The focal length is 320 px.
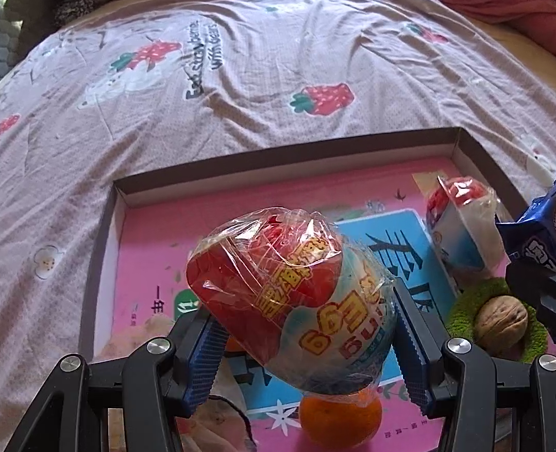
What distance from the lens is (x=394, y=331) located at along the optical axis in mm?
95

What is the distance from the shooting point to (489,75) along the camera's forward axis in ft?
1.121

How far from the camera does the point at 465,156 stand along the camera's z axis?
237 mm

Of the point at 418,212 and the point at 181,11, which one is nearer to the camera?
the point at 418,212

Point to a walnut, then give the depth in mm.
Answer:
[501,320], 138 mm

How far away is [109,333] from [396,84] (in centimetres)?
37.1

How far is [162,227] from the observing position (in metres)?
0.231

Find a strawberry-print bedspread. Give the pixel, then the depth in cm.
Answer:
[240, 74], 35.0 cm

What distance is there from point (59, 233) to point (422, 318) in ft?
0.895

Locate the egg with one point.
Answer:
(289,302)

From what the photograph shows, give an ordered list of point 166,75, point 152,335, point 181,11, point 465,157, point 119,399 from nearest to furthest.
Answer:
point 119,399 → point 152,335 → point 465,157 → point 166,75 → point 181,11

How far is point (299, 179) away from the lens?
0.247m

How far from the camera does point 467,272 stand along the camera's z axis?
0.167m

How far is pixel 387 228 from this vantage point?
8.46 inches

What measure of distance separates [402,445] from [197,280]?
0.138m

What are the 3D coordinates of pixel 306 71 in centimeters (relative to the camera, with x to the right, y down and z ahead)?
(3.2, -18.5, 34.9)

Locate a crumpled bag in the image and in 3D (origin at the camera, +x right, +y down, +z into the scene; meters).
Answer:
[215,441], at (-0.032, 0.101, 0.123)

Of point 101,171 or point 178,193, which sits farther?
point 101,171

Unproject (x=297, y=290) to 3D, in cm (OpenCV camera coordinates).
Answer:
(0.5, 1.8, 8.5)

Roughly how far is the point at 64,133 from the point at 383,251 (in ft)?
1.217

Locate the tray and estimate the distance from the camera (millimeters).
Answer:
[287,157], 240 millimeters

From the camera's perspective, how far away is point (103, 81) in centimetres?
37.3
